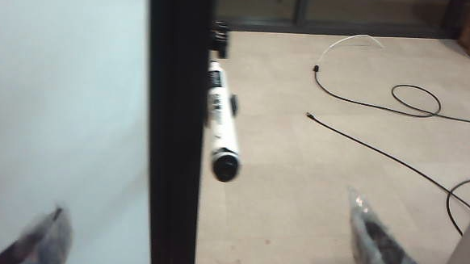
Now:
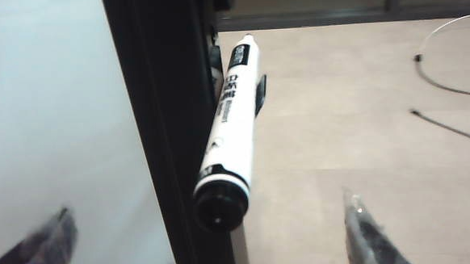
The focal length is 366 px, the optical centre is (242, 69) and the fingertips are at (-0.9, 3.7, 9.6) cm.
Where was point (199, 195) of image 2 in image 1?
[216, 163]
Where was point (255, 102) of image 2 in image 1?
[231, 112]
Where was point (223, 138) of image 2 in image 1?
[221, 133]
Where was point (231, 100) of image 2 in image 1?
[220, 111]
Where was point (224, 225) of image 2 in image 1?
[229, 178]
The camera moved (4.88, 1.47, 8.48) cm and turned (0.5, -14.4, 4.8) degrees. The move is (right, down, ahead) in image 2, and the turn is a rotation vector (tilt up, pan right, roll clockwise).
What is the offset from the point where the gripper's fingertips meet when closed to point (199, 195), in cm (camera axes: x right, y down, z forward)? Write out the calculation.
In image 1: (216, 163)
Lens distortion: small
Without the rotation = (216, 163) rotated by (-0.5, 14.4, -4.8) degrees = (317, 166)
Shift in x = 317 − 199 = 118 px
Pixels from centre = 317 − 242 = 75 px
Depth = (focal length × move right − pixels from centre × move ahead) / shift = (366 × 4.88 − 75 × 8.48) / 118 = (1786.08 − 636) / 118 = 1150.08 / 118 = 9.7 cm
Right of the camera = (x − centre x) × depth / focal length = (199 − 242) × 9.7 / 366 = -1.1 cm
Down from the camera = (y − centre y) × depth / focal length = (195 − 69) × 9.7 / 366 = 3.3 cm
From the fingertips = (right, down, depth) − fingertips = (-1.1, 3.3, 9.7) − (-0.9, 3.7, 9.6) = (-0.2, -0.4, 0.1) cm
Would the fingertips close on that exact spot? yes
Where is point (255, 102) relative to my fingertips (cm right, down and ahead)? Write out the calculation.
In image 1: (231, 112)
Lens distortion: small
Without the rotation = (231, 112) rotated by (-0.5, 14.4, -4.8) degrees = (328, 113)
Shift in x = 328 − 255 = 73 px
Pixels from centre = 328 − 242 = 86 px
Depth = (focal length × move right − pixels from centre × move ahead) / shift = (366 × 4.88 − 86 × 8.48) / 73 = (1786.08 − 729.28) / 73 = 1056.8 / 73 = 14.5 cm
Right of the camera = (x − centre x) × depth / focal length = (255 − 242) × 14.5 / 366 = 0.5 cm
Down from the camera = (y − centre y) × depth / focal length = (102 − 69) × 14.5 / 366 = 1.3 cm
From the fingertips = (right, down, depth) − fingertips = (0.5, 1.3, 14.5) − (-0.9, 3.7, 9.6) = (1.4, -2.4, 4.9) cm
Would the fingertips close on that exact spot? no
